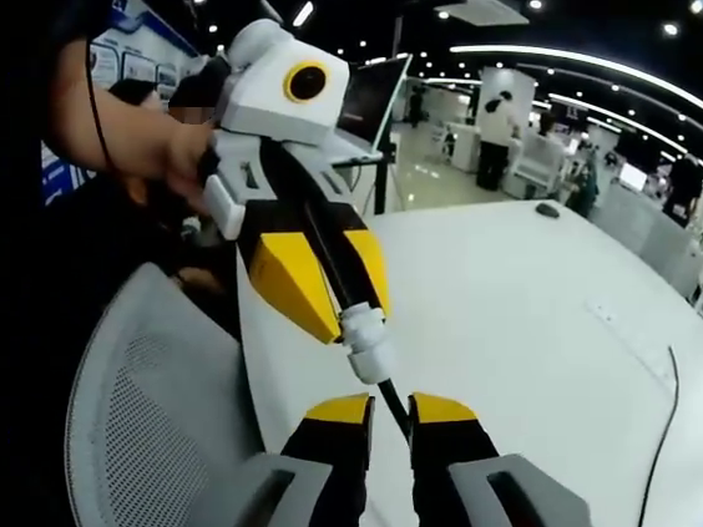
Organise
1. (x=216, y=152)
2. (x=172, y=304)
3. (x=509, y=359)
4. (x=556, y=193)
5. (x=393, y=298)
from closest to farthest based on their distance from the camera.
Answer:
(x=216, y=152) → (x=172, y=304) → (x=509, y=359) → (x=393, y=298) → (x=556, y=193)

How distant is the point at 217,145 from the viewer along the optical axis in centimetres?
12.1

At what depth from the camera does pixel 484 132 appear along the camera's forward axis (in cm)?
280.8

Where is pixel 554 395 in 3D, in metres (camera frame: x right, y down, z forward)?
(0.256, 0.173, 0.234)

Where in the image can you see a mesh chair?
(146, 457)

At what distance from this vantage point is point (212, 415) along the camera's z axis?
21.2 cm

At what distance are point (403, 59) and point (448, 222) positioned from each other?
0.406 metres

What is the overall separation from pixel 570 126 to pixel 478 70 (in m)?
3.229

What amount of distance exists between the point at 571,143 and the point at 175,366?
3960mm

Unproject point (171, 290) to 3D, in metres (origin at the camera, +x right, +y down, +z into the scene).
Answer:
(-0.206, 0.030, 0.249)

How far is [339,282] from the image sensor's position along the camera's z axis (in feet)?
0.396

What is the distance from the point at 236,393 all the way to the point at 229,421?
4.1cm

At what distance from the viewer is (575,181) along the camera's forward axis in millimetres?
1718

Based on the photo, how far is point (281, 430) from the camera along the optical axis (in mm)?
228

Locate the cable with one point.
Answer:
(394, 404)

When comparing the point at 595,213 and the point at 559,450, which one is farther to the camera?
the point at 595,213

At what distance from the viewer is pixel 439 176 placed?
351.0 centimetres

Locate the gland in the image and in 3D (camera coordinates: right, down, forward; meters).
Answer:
(367, 343), at (0.006, 0.031, 0.100)

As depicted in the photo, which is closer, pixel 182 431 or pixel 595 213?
pixel 182 431

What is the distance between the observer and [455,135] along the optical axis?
12.116 feet
